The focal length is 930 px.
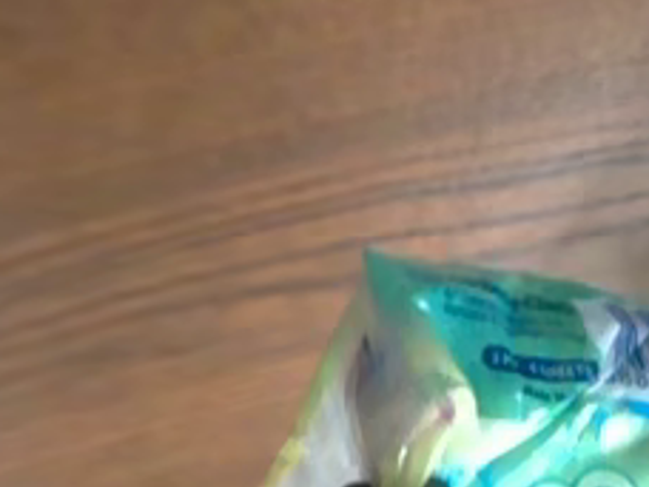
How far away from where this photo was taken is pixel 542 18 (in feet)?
0.80

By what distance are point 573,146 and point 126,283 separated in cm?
12.8

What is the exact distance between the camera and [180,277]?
0.25m

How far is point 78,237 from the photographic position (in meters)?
0.24

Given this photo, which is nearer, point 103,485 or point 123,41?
point 123,41

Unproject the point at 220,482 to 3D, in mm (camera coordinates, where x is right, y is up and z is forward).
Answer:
(-28, -67, 265)

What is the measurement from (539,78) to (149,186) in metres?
0.11

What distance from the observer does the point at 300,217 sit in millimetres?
248

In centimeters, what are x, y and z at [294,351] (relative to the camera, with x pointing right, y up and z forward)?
(-0.8, -3.0, 25.8)

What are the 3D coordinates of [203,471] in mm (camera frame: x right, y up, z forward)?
(-33, -63, 264)

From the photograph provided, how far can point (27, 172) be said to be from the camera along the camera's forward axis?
232 millimetres

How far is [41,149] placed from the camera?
9.08 inches

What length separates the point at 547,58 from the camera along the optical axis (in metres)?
0.25

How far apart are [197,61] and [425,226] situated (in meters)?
0.08

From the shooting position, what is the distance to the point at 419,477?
0.09m

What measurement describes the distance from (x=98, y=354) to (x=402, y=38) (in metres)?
0.11

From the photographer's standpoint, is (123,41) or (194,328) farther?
(194,328)

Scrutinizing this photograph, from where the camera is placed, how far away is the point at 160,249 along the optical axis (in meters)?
0.24

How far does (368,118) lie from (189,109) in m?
0.05

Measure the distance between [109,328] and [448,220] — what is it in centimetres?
9.5
